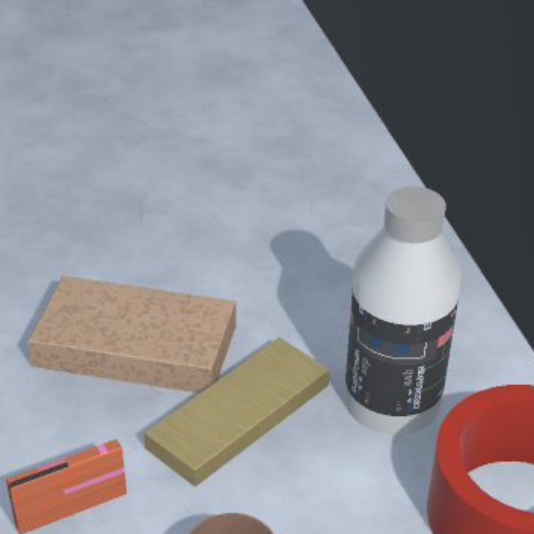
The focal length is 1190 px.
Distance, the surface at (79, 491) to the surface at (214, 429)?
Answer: 82 mm
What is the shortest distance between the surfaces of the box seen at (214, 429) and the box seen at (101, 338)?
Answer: 3 mm
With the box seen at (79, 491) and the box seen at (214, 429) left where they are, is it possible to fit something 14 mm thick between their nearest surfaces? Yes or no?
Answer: yes
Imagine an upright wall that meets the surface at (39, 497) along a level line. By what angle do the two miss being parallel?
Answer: 0°
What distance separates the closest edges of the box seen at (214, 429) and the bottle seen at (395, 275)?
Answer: 10 mm
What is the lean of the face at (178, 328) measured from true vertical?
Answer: 90°
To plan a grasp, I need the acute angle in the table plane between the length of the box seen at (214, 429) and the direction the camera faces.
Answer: 43°
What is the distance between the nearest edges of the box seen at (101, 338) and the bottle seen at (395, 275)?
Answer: 74 mm
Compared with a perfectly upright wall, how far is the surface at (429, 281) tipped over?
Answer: 29°
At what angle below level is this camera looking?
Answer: 39°
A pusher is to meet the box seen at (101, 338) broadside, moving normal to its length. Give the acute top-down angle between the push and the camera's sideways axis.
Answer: 79°
